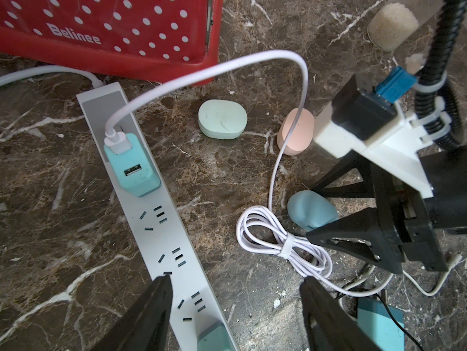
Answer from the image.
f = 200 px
For alignment with the blue headset case near 305,209, the direction of travel is right.
The Euclidean distance from the gripper fingertips to the power strip near 169,242 is 11.2 cm.
The approach-axis offset between the TCP and the blue headset case near 305,209 is 12.3 cm.
